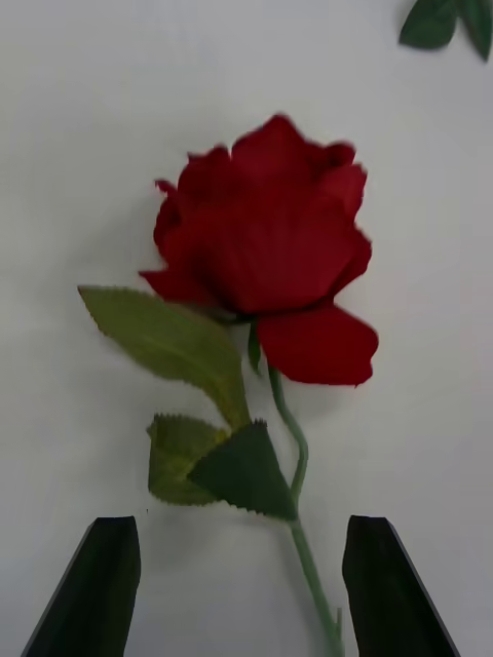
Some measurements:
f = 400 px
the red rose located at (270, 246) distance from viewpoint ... 12.8 centimetres
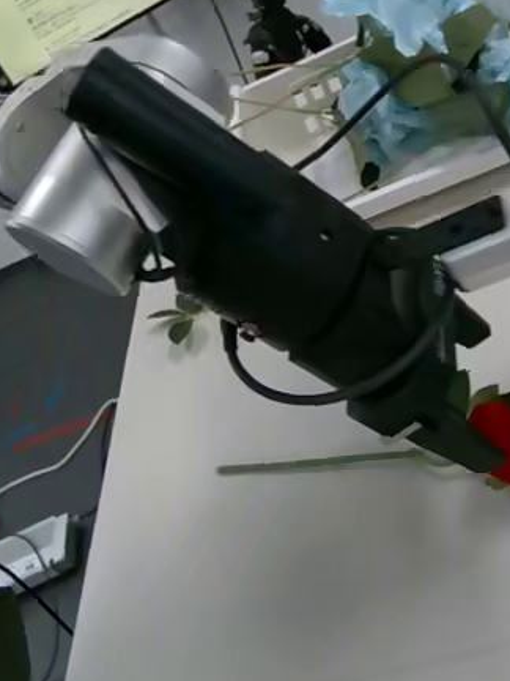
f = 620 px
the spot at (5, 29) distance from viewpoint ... 166.7 centimetres
